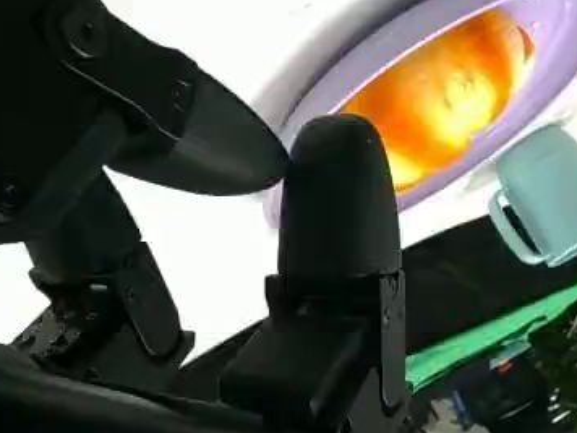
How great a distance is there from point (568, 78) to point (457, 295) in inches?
25.26

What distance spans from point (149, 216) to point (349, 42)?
0.12 metres

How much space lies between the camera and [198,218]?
337 mm

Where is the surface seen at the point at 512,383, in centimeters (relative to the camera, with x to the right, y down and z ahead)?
(135.3, 100.5, 369.2)

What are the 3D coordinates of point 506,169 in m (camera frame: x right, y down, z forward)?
(0.178, -0.038, 0.520)

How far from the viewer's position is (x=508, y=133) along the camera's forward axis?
1.301 ft

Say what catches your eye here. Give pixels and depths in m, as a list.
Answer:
- plate (576, 4): 0.308 m

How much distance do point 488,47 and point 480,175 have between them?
290 mm

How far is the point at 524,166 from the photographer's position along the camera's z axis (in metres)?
0.51

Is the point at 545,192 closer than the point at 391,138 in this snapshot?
No

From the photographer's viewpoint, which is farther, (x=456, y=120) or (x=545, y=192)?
(x=545, y=192)

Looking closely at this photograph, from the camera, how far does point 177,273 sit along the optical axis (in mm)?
391

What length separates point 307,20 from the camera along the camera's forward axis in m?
0.24

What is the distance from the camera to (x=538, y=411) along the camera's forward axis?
3702 mm

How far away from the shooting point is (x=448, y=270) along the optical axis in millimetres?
972

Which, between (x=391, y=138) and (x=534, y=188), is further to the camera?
(x=534, y=188)

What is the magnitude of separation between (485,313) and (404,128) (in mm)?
765

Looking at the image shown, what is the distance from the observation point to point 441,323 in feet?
3.07
